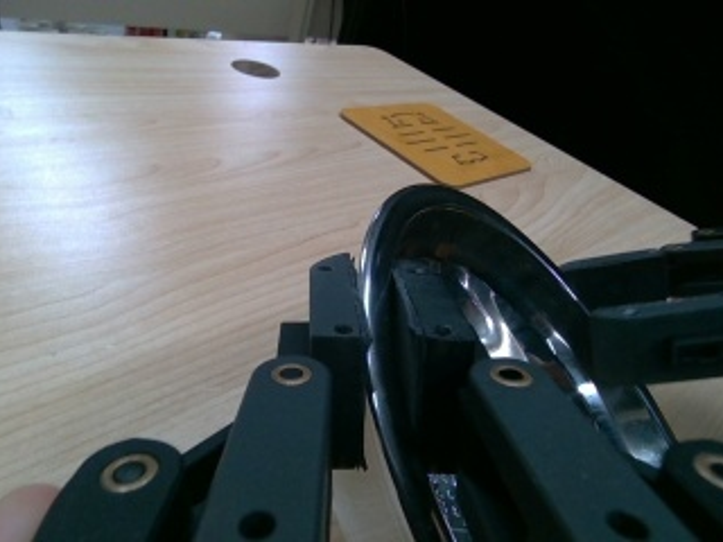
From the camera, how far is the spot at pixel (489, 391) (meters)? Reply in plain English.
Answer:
The distance from the camera to the spot at pixel (489, 391) is 0.069 meters.
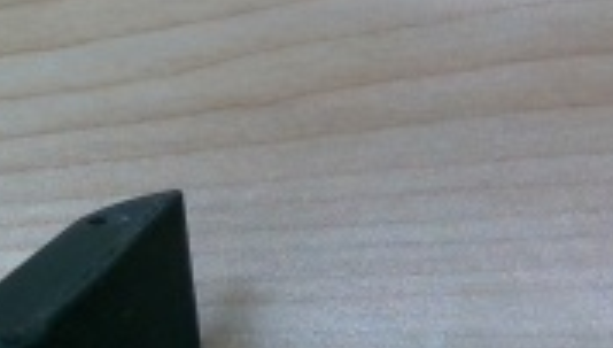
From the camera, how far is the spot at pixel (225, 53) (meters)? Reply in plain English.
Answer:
The distance from the camera to the spot at pixel (225, 53) is 0.127 meters.
